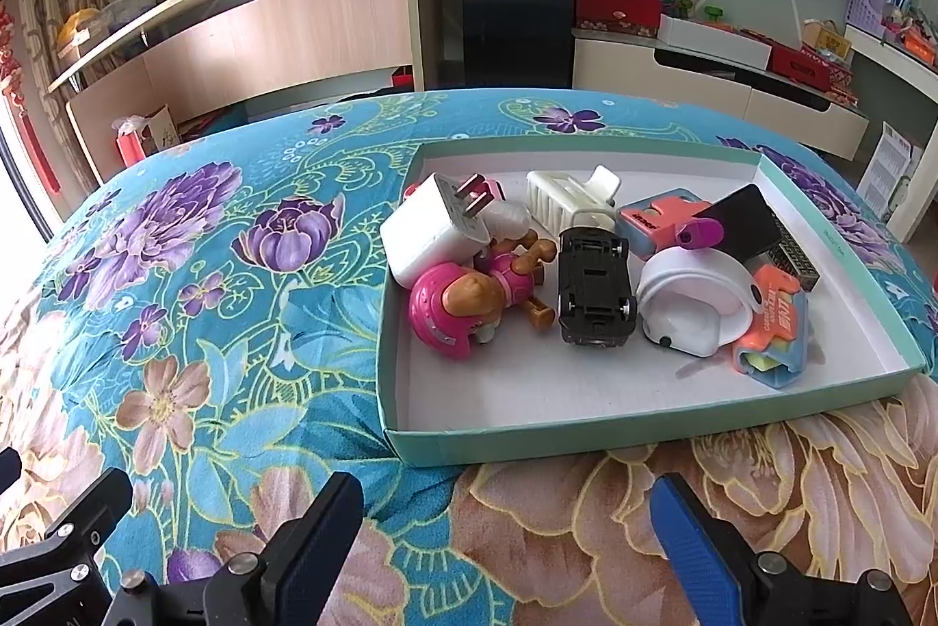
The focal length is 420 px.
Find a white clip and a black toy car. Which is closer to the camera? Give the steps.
White clip: at (574, 196), depth ≈ 22.8 cm
Black toy car: at (592, 288), depth ≈ 18.3 cm
Comparison: 18.3 < 22.8
Closer to the camera: black toy car
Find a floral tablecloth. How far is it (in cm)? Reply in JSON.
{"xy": [245, 333], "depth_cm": 20.8}
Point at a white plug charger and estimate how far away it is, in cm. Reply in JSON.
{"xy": [423, 233], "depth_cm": 17.9}
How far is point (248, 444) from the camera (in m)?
0.167
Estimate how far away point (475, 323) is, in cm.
17.8
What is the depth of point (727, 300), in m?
0.169
